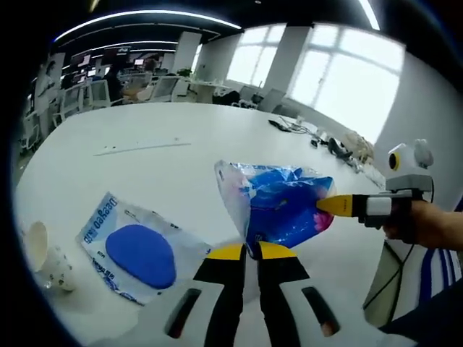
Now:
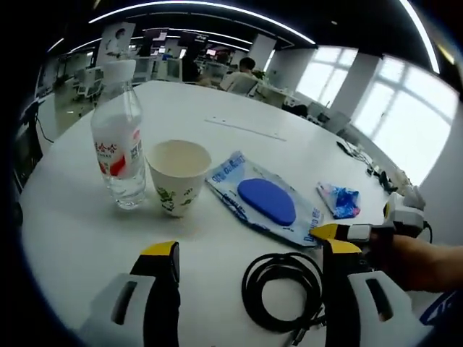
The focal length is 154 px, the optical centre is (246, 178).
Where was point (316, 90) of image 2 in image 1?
[247, 73]
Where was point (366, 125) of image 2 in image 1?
[303, 95]
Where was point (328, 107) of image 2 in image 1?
[261, 86]
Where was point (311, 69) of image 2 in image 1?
[239, 54]
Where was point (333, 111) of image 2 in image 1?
[266, 90]
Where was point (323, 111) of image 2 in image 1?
[256, 92]
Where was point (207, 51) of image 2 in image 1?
[135, 62]
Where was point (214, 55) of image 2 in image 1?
[142, 64]
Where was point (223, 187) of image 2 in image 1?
[93, 249]
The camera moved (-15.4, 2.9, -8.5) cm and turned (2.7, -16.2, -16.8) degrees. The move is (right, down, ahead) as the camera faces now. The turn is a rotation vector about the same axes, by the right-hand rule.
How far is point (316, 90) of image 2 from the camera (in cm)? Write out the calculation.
In image 1: (247, 73)
Lens distortion: too large to triangulate
Depth by eye ≈ 308.1 cm
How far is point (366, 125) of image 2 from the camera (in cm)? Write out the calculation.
In image 1: (303, 95)
Lens distortion: too large to triangulate
Depth by eye ≈ 186.0 cm
